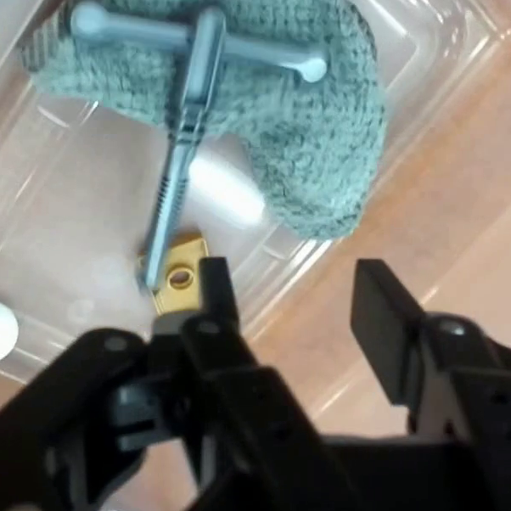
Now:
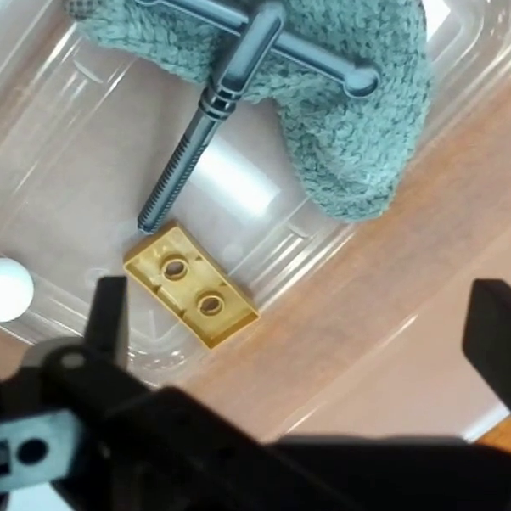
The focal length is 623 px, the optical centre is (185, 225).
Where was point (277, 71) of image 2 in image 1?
[233, 107]
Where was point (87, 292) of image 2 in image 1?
[73, 327]
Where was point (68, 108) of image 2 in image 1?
[38, 152]
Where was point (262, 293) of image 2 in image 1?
[245, 315]
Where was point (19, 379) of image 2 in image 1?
on the gripper
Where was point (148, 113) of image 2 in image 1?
[117, 151]
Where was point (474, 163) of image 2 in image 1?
[441, 178]
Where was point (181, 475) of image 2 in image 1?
on the gripper
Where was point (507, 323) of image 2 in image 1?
on the gripper
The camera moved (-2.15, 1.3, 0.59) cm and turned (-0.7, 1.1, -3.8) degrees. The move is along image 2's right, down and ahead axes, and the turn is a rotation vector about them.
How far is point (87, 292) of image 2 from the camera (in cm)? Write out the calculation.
In image 1: (73, 327)
Lens distortion: small
Without the rotation = (73, 327) rotated by (0.7, -1.1, 3.8) degrees = (55, 312)
Parallax in x = 55 - 87 = -32 px
Pixels from centre = 55 - 185 = -130 px
Depth = (focal length · move right - pixels from centre · move ahead) / parallax = (623 · (-2.15) - (-130) · 0.59) / (-32) = (-1339.45 - (-76.7)) / (-32) = -1262.75 / (-32) = 39.5 cm
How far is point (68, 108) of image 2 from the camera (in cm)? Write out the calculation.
In image 1: (38, 152)
Lens distortion: small
Without the rotation = (38, 152) rotated by (0.7, -1.1, 3.8) degrees = (31, 134)
Parallax in x = 31 - 68 = -37 px
Pixels from centre = 31 - 185 = -154 px
Depth = (focal length · move right - pixels from centre · move ahead) / parallax = (623 · (-2.15) - (-154) · 0.59) / (-37) = (-1339.45 - (-90.86)) / (-37) = -1248.59 / (-37) = 33.7 cm
